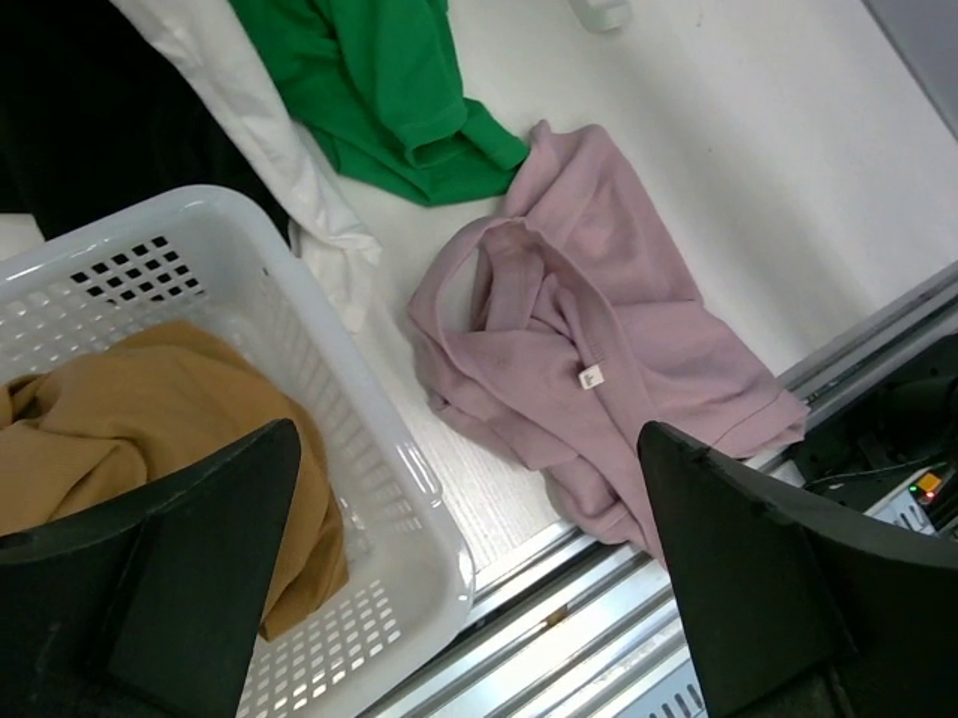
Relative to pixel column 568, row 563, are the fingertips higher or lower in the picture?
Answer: Higher.
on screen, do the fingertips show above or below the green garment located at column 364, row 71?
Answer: Below.
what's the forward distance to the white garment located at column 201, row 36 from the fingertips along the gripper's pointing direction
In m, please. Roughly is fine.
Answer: 0.21 metres.
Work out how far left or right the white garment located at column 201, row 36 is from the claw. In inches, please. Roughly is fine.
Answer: 5 inches left.
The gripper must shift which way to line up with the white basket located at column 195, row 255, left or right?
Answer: Left.
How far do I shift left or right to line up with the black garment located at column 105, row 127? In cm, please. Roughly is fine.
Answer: 21 centimetres left.
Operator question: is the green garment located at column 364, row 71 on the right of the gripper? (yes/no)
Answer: No.
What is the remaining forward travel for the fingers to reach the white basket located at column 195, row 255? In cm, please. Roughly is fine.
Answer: 17 centimetres.
